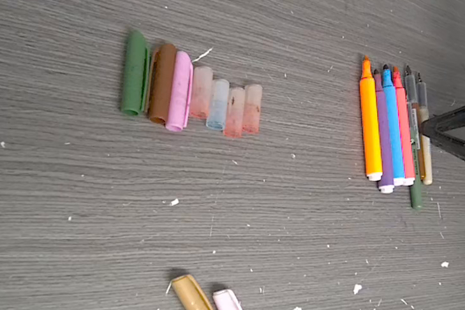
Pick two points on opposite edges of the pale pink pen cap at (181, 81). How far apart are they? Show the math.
Physical size ≈ 5.8 cm
Edge pixels: (175, 131), (186, 53)
Apparent size = √((186 - 175)² + (131 - 53)²) = 79 px
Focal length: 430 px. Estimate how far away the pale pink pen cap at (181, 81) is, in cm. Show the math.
Distance = focal length × physical size / apparent size = 430 × 5.8 / 79 = 31.6 cm
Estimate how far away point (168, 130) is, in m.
0.326
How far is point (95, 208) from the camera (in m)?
0.290
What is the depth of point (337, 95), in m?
0.429
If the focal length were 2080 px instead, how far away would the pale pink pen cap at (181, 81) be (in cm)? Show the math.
Distance = focal length × physical size / apparent size = 2080 × 5.8 / 79 = 152.7 cm
